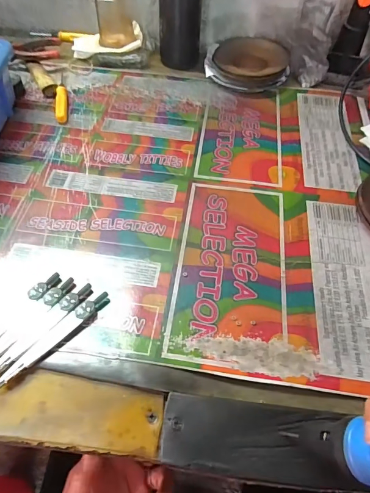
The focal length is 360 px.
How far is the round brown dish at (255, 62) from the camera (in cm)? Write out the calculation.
Edge pixels: (212, 57), (289, 63)
Physical size parallel to the image plane ≈ 12.6 cm
Size in pixels = √((289 − 212)² + (63 − 57)²) = 77 px
Depth = focal length × physical size / size in pixels = 360 × 12.6 / 77 = 58.9 cm
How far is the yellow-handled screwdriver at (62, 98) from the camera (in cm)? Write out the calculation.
Edge pixels: (62, 72), (61, 124)
Physical size parallel to the image plane ≈ 7.7 cm
Size in pixels = √((62 − 61)² + (124 − 72)²) = 52 px
Depth = focal length × physical size / size in pixels = 360 × 7.7 / 52 = 53.3 cm
